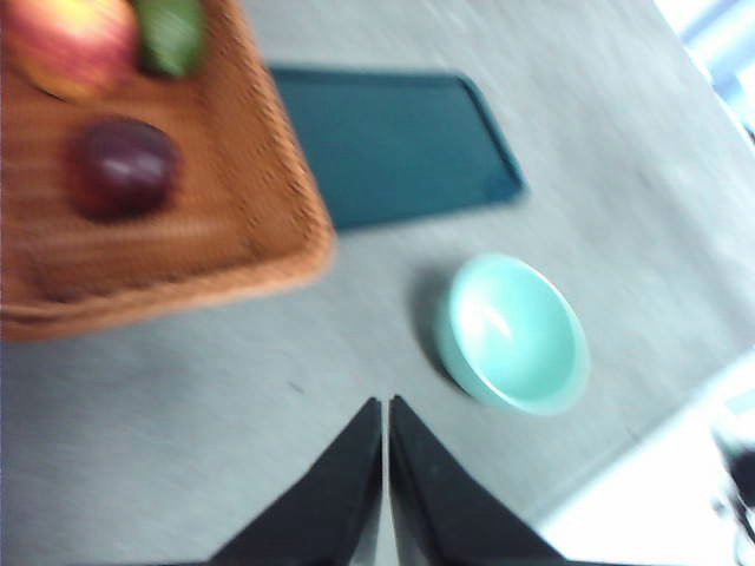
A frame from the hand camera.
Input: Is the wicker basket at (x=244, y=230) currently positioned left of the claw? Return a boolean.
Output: True
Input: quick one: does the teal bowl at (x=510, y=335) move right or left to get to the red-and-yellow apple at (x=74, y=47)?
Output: Left.
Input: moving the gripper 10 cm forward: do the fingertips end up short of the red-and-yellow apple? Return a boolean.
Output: True
